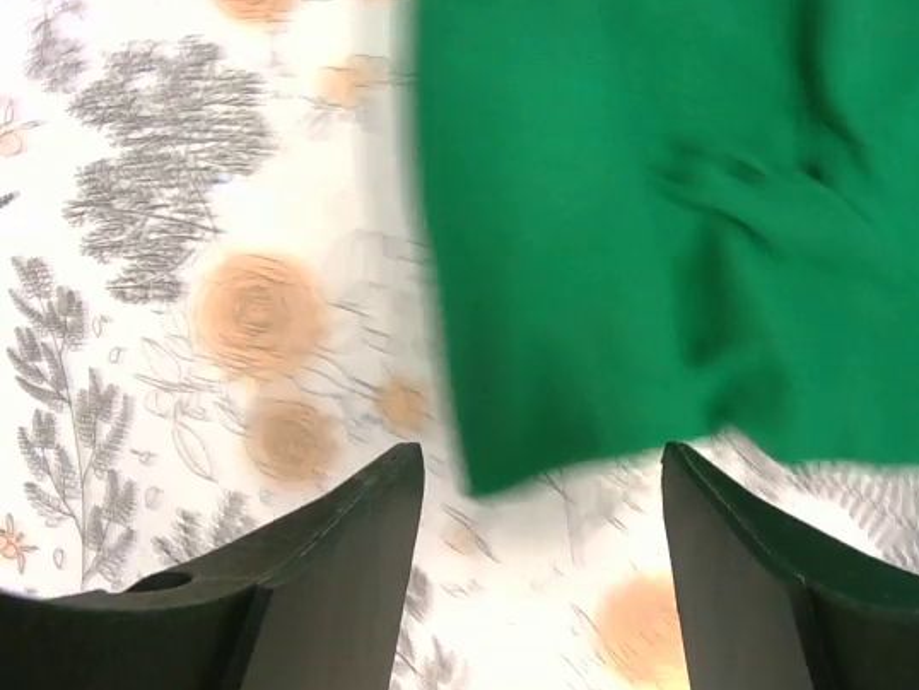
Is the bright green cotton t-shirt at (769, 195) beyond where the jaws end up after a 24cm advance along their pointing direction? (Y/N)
N
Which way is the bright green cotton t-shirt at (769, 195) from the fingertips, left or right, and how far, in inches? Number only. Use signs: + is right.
2.8
